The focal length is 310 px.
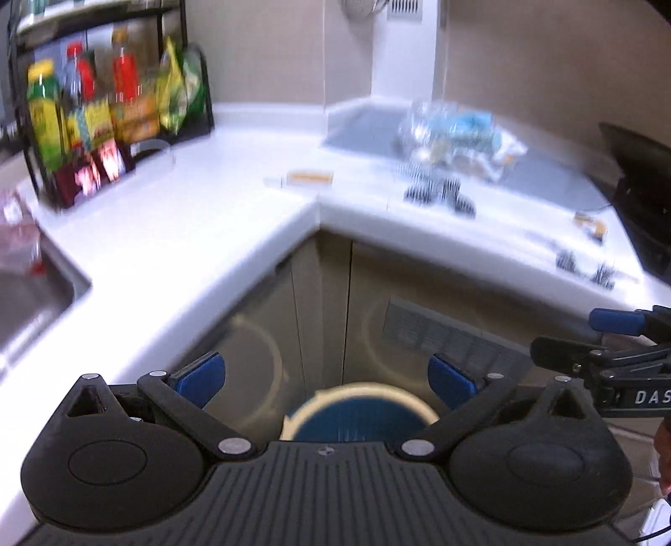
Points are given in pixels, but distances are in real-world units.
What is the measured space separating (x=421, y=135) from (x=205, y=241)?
0.381 m

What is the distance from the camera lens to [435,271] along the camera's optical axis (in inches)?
14.51

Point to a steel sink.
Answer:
[29, 303]

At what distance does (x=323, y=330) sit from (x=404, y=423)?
0.248 metres

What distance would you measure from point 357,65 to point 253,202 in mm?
446

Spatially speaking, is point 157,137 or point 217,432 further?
point 157,137

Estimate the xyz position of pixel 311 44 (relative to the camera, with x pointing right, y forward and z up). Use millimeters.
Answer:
(-33, 453, 427)

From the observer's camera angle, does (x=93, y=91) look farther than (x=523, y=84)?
No

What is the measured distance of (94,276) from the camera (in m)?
0.268

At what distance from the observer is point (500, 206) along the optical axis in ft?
1.144

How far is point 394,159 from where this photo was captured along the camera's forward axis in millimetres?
452

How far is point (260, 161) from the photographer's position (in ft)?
1.558

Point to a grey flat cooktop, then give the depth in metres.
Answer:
(545,177), 0.468 metres

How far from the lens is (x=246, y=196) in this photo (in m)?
0.380

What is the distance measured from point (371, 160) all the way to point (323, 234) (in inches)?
5.49

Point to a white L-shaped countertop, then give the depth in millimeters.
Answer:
(201,219), 344 millimeters

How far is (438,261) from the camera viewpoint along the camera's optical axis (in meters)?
0.336

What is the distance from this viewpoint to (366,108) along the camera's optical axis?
0.641 meters

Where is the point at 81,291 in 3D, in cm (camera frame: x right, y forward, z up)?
(-25.9, 25.1, -1.3)

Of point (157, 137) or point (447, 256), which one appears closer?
point (447, 256)
